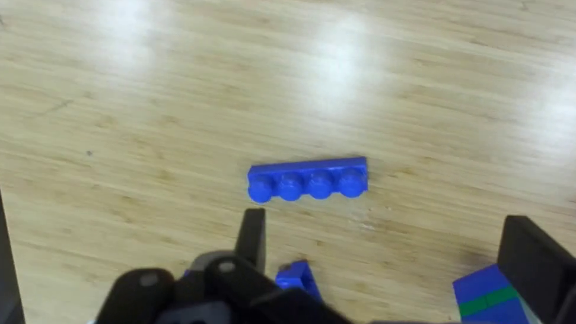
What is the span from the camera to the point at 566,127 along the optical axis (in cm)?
40.4

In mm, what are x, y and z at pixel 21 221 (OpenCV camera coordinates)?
(-350, 78, 587)

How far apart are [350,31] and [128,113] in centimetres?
25.2

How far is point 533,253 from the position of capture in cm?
13.4

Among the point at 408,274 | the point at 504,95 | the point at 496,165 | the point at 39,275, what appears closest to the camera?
the point at 504,95

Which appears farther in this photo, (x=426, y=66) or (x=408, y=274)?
(x=408, y=274)

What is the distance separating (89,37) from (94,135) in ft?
0.36

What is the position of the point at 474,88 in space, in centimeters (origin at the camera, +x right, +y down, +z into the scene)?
(17.6, -6.9, 40.3)

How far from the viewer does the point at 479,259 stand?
0.49 m

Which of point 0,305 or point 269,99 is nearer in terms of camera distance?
point 269,99

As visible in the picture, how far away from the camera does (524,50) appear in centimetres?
38.1

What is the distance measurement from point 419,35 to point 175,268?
412 millimetres

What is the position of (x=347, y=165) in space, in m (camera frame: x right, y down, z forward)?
(0.062, 0.004, 0.444)

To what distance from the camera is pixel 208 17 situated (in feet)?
1.37

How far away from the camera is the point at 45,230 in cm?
58.7

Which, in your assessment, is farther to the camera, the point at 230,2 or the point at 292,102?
the point at 292,102

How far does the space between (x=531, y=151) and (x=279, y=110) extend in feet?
0.84

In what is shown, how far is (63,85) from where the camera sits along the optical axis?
0.48 meters

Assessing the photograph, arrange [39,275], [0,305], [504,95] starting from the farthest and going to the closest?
[0,305] > [39,275] > [504,95]

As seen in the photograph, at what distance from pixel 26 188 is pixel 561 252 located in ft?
1.95

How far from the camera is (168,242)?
558mm

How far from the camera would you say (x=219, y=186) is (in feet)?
1.65

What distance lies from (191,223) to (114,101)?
16.6 centimetres
